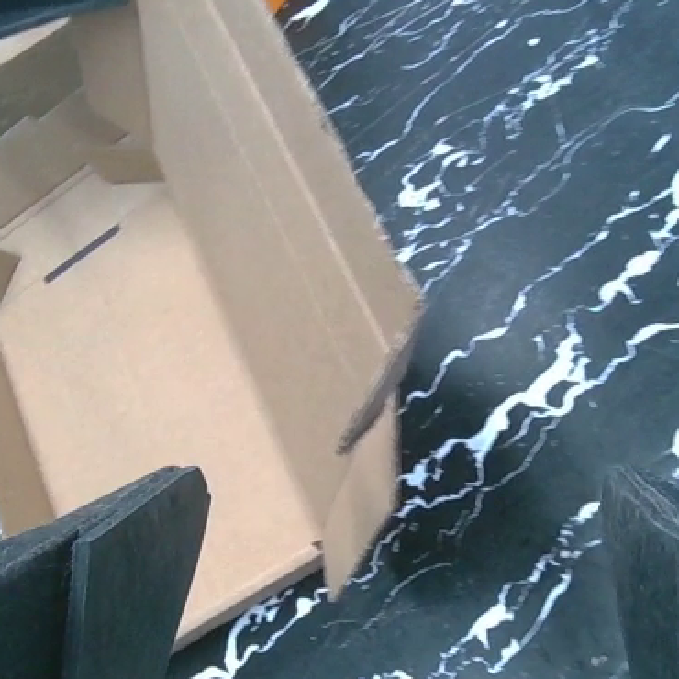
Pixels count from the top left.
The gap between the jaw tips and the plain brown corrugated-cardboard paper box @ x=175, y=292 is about 23cm.
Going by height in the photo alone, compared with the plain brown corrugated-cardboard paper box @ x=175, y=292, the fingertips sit lower.
